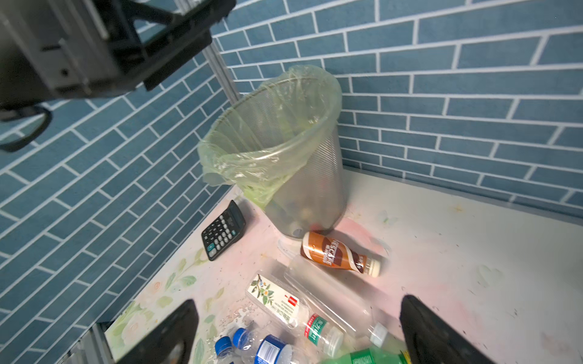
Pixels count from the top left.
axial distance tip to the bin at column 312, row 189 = 11.5 inches
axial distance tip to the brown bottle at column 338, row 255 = 10.2 inches
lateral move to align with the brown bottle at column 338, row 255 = 3.5 inches to the right
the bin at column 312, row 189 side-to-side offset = 1.4 inches to the right
